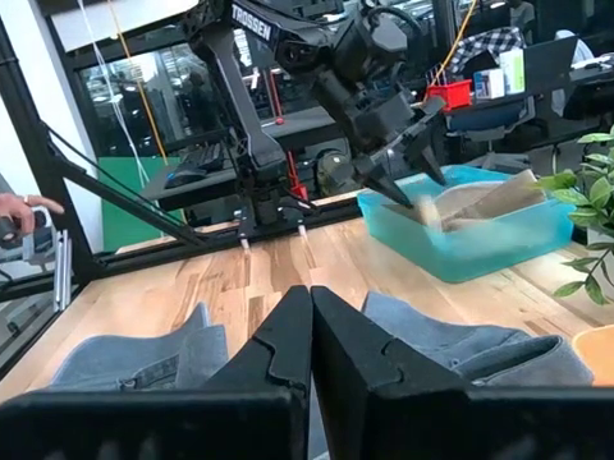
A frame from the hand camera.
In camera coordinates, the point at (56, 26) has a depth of 3.36 metres.
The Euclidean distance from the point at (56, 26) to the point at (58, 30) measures 0.03 metres.
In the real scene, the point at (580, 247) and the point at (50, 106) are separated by 3.95 metres, point to point.
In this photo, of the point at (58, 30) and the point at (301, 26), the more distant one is the point at (58, 30).
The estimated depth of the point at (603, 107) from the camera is 3.45 metres.
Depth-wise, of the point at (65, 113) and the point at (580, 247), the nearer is the point at (580, 247).
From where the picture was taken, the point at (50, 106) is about 3.37 metres away.
